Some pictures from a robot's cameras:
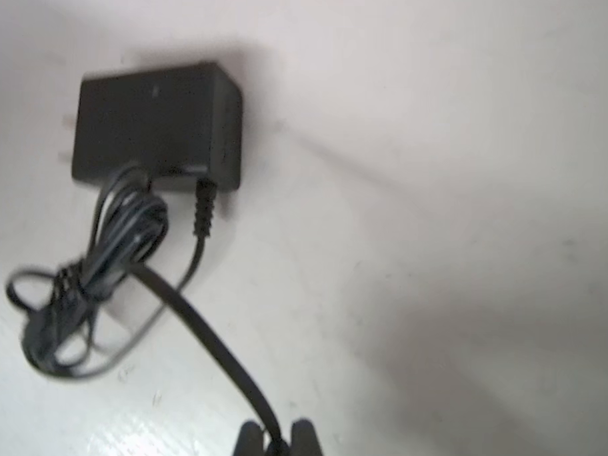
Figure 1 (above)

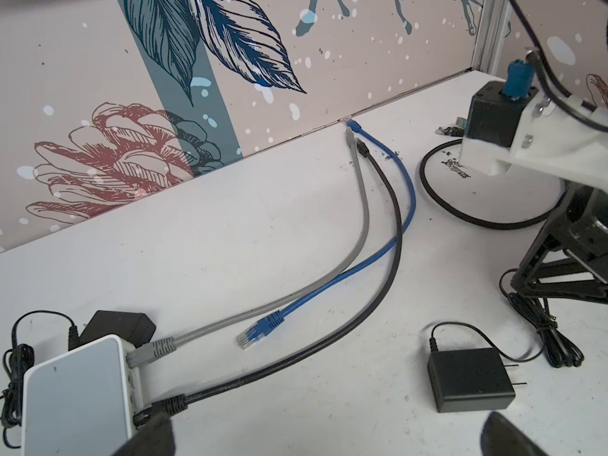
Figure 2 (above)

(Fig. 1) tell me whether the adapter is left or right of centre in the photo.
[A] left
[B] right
A
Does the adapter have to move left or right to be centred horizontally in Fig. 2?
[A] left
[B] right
A
